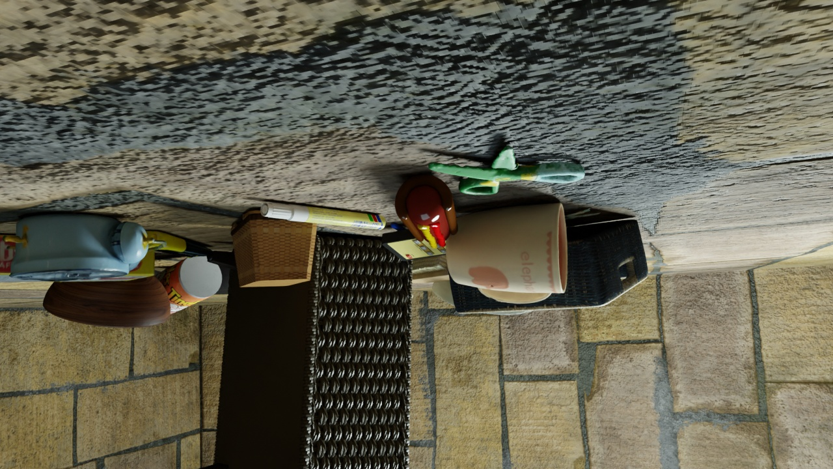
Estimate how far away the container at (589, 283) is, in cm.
69.1
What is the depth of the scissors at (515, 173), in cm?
39.3
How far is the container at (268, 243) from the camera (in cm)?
56.1
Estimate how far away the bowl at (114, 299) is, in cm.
76.6
